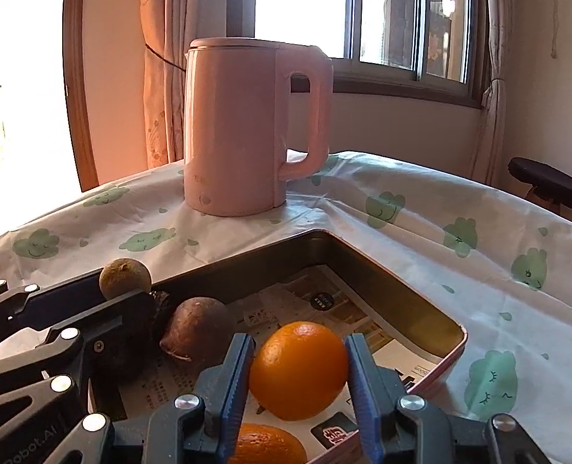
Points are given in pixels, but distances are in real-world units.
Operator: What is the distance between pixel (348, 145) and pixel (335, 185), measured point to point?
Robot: 107.6 centimeters
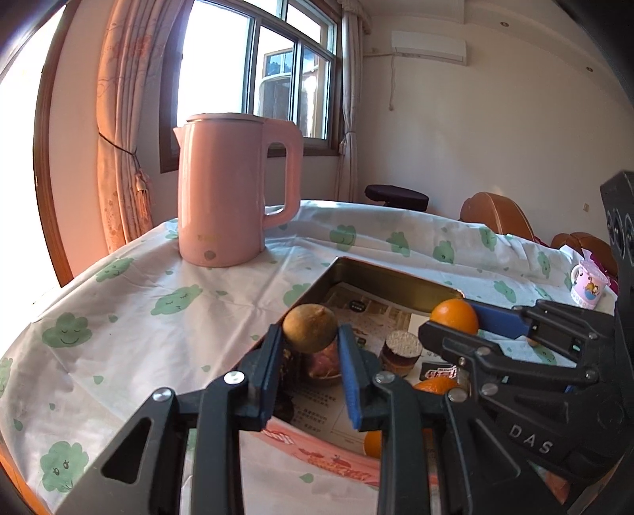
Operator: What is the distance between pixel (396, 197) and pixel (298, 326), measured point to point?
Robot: 202.9 centimeters
